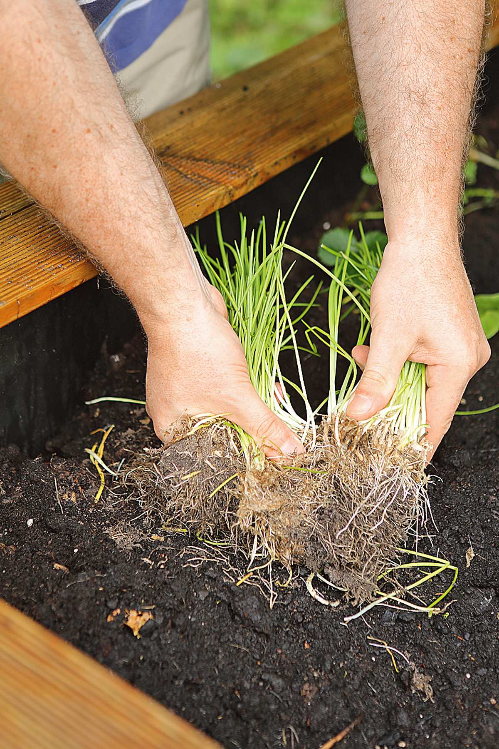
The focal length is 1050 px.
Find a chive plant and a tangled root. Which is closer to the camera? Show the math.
Chive plant: at (264, 317), depth: about 84.0 cm
Tangled root: at (296, 496), depth: about 75.0 cm
Comparison: 75.0 < 84.0
Closer to the camera: tangled root
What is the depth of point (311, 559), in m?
0.754
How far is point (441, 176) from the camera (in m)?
0.796
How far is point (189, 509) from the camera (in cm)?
77.3
